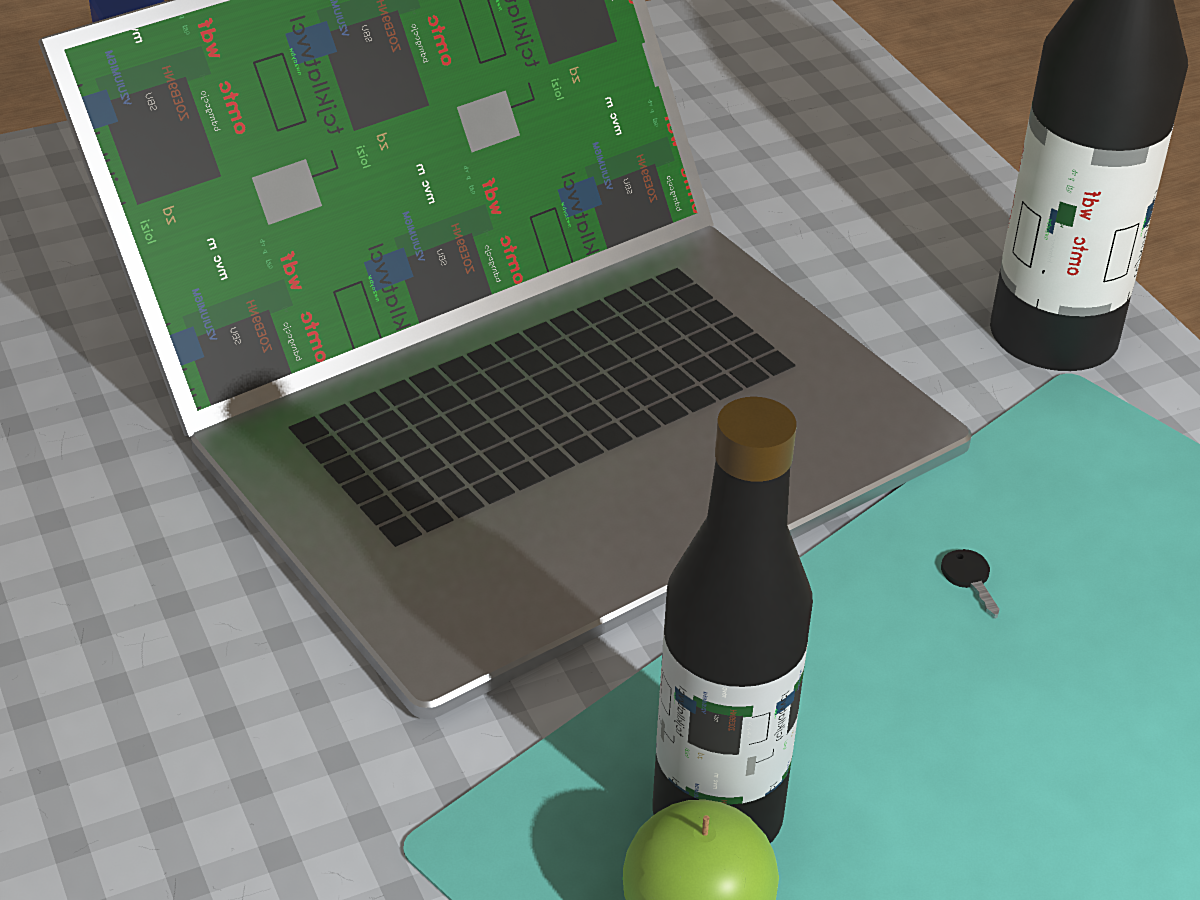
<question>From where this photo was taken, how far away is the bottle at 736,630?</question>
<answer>804 mm</answer>
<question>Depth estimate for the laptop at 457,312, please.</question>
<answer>1163 mm</answer>
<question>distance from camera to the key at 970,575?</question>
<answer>1032 mm</answer>
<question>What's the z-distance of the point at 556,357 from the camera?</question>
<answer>1142 mm</answer>
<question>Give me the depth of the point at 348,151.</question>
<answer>1126 mm</answer>
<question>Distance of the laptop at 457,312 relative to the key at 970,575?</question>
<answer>333 mm</answer>
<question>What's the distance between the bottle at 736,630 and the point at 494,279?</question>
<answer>423 mm</answer>
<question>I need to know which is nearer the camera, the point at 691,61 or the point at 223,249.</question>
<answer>the point at 223,249</answer>
